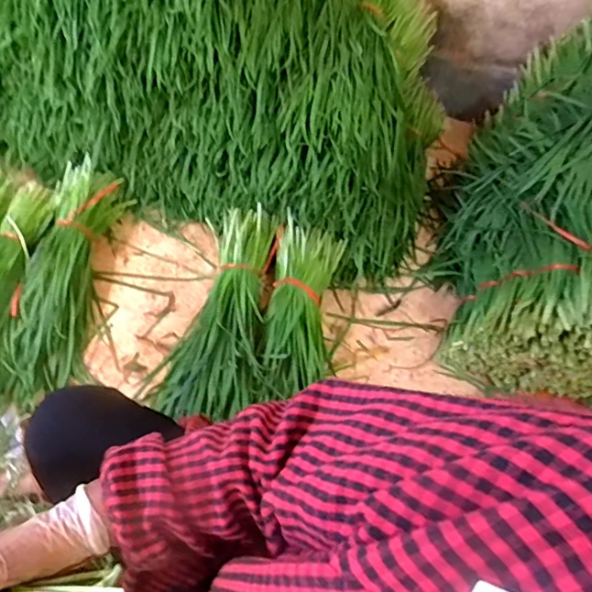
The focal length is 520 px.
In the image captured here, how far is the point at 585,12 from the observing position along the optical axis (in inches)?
41.75

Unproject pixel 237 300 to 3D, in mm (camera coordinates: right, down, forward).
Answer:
(-108, 9, 925)

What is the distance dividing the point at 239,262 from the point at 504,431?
0.767 metres

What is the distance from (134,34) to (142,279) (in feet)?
1.401

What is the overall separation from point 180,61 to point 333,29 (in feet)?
0.875

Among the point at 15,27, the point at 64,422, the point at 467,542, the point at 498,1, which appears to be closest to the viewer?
the point at 467,542

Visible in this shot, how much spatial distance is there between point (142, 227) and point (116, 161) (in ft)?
0.449

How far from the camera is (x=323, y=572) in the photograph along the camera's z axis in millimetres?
235

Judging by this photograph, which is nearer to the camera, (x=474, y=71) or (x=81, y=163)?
(x=81, y=163)

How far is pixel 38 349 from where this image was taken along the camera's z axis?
877mm

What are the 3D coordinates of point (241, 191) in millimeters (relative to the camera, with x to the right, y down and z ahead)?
(-109, -196, 1004)

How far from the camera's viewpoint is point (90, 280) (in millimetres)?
978

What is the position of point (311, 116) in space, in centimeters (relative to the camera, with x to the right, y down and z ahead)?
(1.9, -29.5, 90.2)

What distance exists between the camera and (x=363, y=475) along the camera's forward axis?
266 millimetres

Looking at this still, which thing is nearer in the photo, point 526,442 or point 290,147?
point 526,442

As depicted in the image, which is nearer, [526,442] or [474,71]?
[526,442]

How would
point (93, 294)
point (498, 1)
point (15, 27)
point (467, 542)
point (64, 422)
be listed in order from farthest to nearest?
point (498, 1) > point (93, 294) > point (15, 27) > point (64, 422) > point (467, 542)

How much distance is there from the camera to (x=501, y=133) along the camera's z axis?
1.051 meters

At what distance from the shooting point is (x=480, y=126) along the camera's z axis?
1.254 meters

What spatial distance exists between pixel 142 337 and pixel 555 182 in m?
0.727

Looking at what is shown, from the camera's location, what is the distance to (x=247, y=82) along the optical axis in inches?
34.11

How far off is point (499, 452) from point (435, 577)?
0.185ft

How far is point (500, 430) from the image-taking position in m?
0.241
